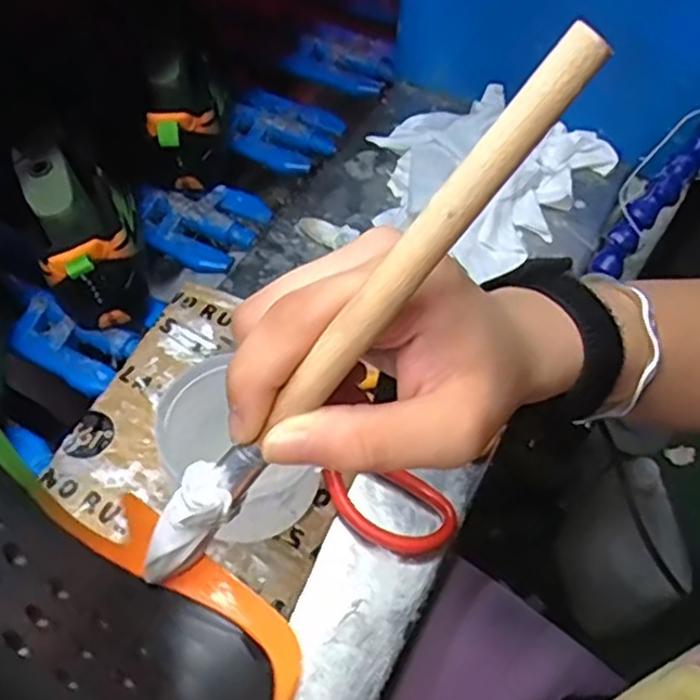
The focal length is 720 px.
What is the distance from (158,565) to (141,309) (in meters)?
0.370

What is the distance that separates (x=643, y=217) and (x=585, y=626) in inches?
35.09

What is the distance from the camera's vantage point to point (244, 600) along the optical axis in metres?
0.229

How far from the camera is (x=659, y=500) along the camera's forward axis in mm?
1033

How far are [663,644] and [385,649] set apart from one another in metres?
0.906

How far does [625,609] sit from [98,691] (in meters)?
1.148

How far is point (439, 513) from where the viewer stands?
17.85 inches

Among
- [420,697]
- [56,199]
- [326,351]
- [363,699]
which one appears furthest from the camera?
[420,697]

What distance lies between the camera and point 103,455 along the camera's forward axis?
0.456 metres

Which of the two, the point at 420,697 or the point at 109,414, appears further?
the point at 420,697

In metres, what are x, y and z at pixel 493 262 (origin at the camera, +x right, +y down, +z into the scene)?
(0.117, -0.071, 0.589)

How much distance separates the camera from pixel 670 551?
1056mm

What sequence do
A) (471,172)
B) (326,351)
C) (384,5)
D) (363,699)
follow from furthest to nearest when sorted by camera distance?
(384,5) > (363,699) > (326,351) > (471,172)

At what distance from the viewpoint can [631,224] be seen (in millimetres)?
520

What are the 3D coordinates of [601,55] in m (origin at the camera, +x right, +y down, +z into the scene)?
(0.049, -0.057, 0.141)

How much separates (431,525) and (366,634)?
8.2 cm

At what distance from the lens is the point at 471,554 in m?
1.249

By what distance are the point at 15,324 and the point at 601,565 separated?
979 mm

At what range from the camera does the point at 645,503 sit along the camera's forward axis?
41.10 inches

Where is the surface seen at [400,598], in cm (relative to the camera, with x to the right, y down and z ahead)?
(3.0, 14.7, 42.5)

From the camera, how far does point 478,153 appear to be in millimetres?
158

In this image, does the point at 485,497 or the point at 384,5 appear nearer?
the point at 384,5

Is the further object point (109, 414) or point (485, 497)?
point (485, 497)
